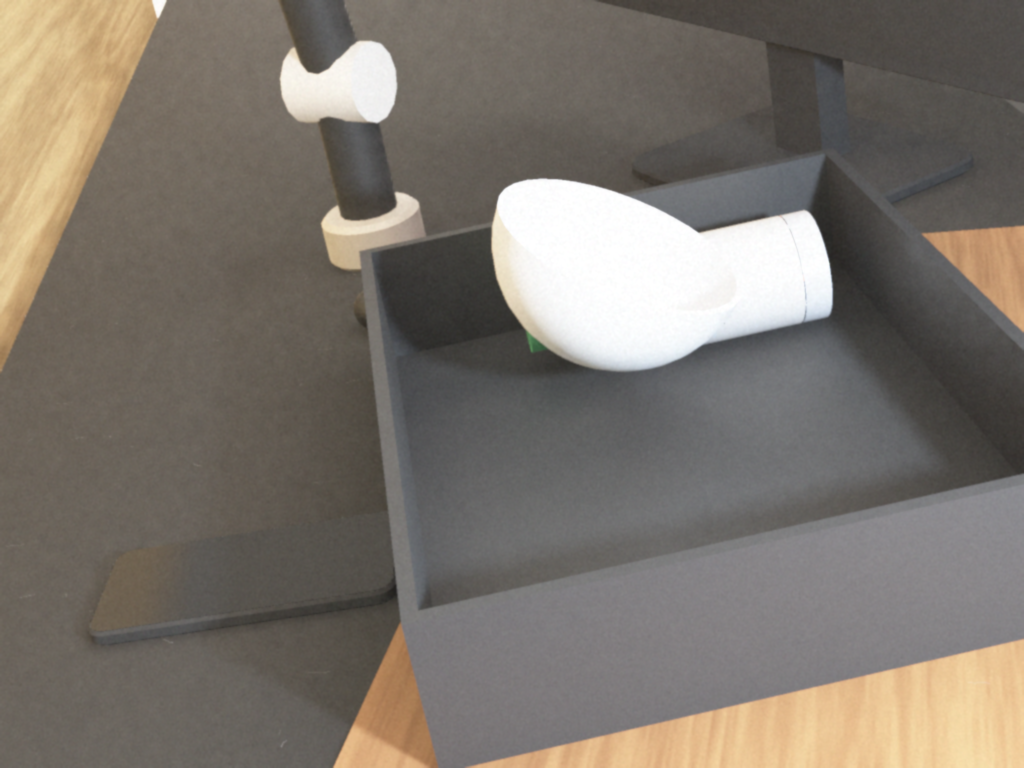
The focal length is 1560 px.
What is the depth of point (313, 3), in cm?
104.3
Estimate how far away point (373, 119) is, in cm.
108.6
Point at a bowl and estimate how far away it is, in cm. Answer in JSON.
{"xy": [611, 262], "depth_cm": 88.3}
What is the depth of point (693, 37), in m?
1.509
